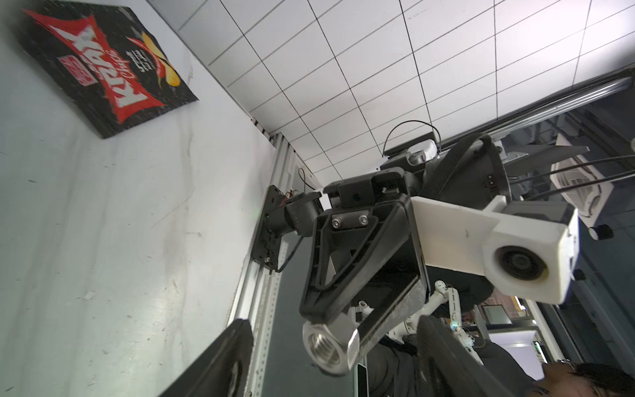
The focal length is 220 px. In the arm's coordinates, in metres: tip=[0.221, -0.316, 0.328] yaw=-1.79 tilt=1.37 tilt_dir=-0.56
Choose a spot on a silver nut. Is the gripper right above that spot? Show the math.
Silver nut: pixel (331, 341)
Where the gripper would land: (57, 370)
Offset right in the picture ≈ 0.012 m
Offset up in the picture ≈ -0.003 m
Picture right, in the arm's axes = (cos(yaw), sin(yaw)) = (cos(-1.79), sin(-1.79)) = (-0.217, -0.976)
Picture up, in the arm's axes = (-sin(yaw), cos(yaw)) = (0.976, -0.217)
Move = offset right × picture right + offset up × picture up = 0.012 × (-0.217, -0.976) + (-0.003) × (0.976, -0.217) = (-0.006, -0.011) m
Target = tip + move = (0.221, -0.316) + (-0.006, -0.011) = (0.215, -0.327) m
Length of the move = √((-0.006)² + (-0.011)²) = 0.013 m
Lined up (within 0.02 m)? 0.013 < 0.02, so yes
